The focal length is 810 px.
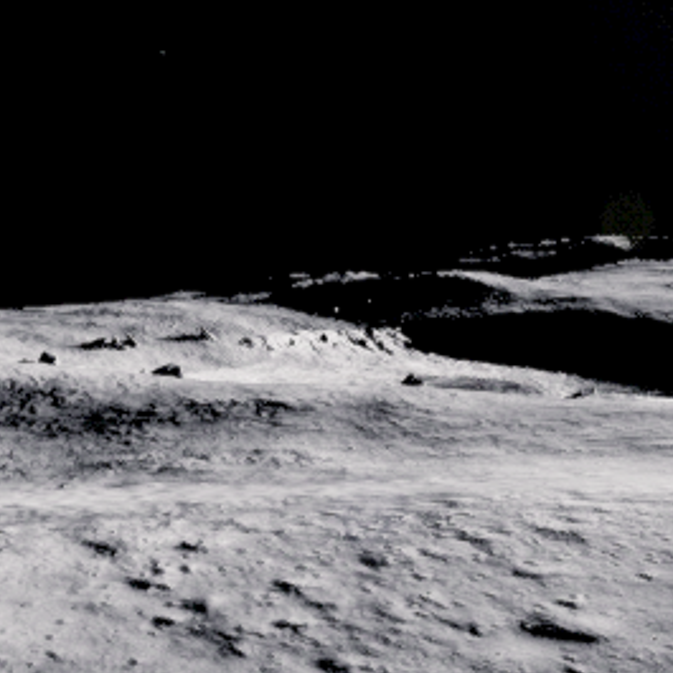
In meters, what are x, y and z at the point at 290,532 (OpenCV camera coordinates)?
(-0.94, 5.01, 21.06)

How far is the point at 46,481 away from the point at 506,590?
39.4 m

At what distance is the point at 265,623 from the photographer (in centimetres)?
1470

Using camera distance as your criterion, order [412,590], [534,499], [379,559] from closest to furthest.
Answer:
1. [412,590]
2. [379,559]
3. [534,499]

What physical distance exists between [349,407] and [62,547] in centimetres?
4701

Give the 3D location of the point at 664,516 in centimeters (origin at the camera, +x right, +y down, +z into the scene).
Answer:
(868, 489, 2010)

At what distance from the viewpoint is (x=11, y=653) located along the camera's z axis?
569 inches

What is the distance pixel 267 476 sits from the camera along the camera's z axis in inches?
1748

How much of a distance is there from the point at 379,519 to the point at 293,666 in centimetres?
936

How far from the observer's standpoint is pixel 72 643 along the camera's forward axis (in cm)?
1464

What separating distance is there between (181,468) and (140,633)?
3581 cm

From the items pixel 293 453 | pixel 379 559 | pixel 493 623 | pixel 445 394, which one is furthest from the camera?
pixel 445 394

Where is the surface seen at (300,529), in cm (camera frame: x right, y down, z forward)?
(-70, 501, 2129)

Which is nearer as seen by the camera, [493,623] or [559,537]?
[493,623]

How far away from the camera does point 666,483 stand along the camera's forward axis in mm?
27354

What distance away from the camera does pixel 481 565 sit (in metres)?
16.9

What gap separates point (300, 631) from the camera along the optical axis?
14.2m

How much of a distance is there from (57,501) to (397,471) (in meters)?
16.3

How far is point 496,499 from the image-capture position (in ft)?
82.7

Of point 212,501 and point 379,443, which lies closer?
point 212,501

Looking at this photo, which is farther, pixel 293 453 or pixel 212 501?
pixel 293 453

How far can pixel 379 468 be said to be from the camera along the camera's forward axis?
44894 mm

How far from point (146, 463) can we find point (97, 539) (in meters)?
32.1
